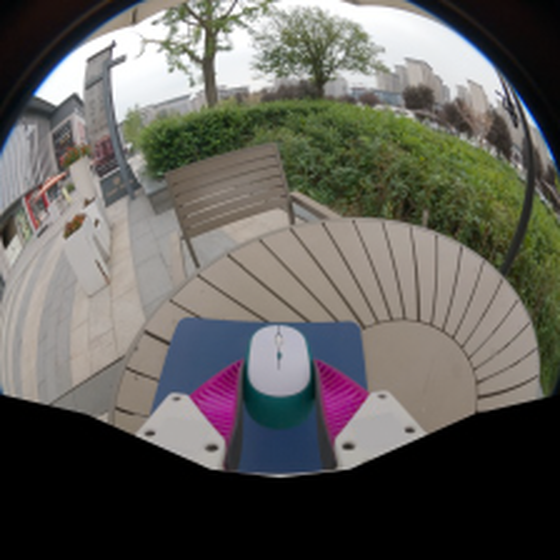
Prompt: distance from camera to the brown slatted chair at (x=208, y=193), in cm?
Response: 76.1

